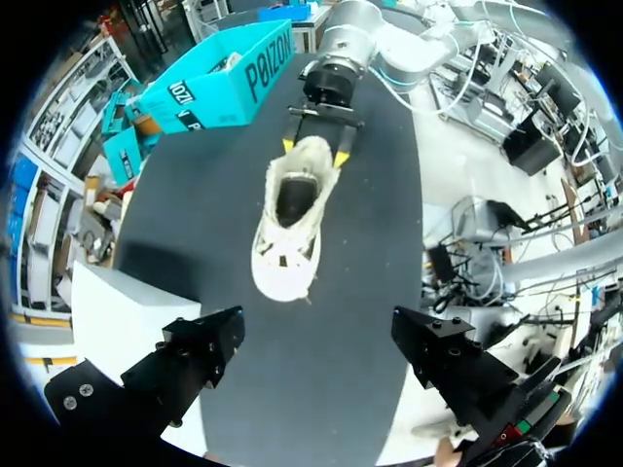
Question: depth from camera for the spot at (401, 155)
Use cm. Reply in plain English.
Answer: The z-distance from the camera to the spot at (401, 155) is 36.7 cm.

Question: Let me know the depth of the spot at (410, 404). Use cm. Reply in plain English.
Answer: Looking through the camera, the spot at (410, 404) is about 81.1 cm away.

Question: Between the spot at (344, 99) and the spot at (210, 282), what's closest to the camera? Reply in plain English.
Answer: Checking the spot at (344, 99) against the spot at (210, 282), the one with less depth is the spot at (344, 99).

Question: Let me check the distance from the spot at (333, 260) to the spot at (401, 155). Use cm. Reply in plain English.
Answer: The distance separating the spot at (333, 260) and the spot at (401, 155) is roughly 25.4 cm.

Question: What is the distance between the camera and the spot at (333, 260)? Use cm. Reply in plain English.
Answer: Looking through the camera, the spot at (333, 260) is about 31.8 cm away.

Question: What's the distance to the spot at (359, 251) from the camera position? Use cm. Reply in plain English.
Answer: The camera is separated from the spot at (359, 251) by 32.0 cm.

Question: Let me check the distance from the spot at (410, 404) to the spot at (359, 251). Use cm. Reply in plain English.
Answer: The spot at (410, 404) and the spot at (359, 251) are 116.0 cm apart.

